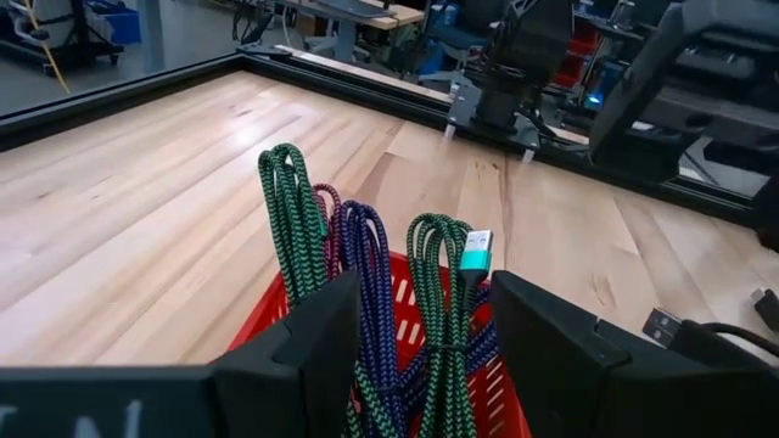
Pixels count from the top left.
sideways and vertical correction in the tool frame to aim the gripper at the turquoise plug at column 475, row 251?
It's 3 cm right and 2 cm down in the gripper's frame.

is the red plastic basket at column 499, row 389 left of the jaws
No.

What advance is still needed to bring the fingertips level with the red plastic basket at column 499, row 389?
4 cm ahead.

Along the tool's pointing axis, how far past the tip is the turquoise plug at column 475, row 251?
Around 7 cm forward.

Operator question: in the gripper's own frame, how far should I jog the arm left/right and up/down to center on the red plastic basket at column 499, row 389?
You'd move 4 cm right and 7 cm down.

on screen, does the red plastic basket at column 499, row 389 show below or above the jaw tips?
In the photo, the red plastic basket at column 499, row 389 is below the jaw tips.

